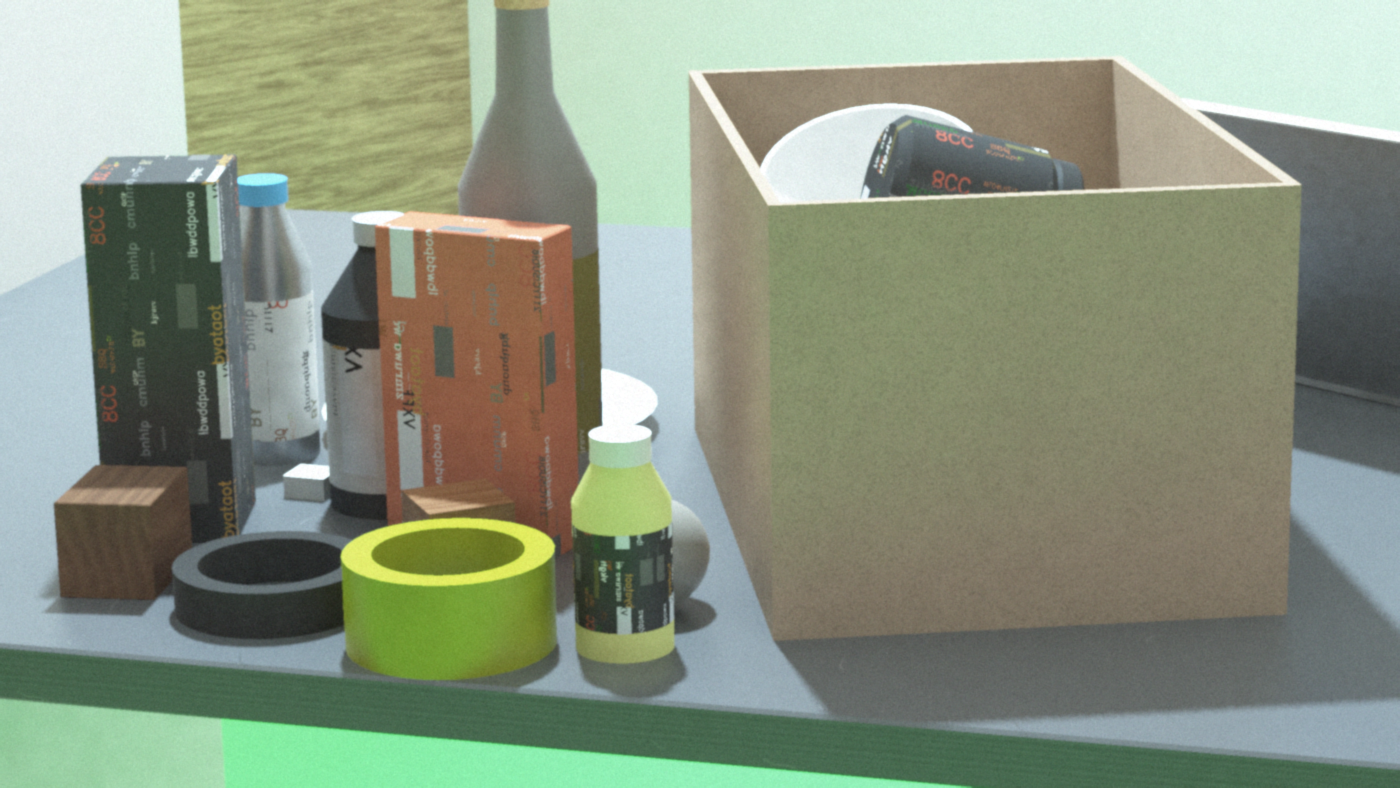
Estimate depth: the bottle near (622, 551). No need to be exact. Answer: ~155 centimeters
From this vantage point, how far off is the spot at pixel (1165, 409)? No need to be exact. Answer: ~158 centimeters
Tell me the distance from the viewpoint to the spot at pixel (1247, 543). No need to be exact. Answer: ~160 centimeters
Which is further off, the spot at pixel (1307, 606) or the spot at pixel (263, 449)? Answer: The spot at pixel (263, 449)
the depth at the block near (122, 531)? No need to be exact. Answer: ~165 centimeters
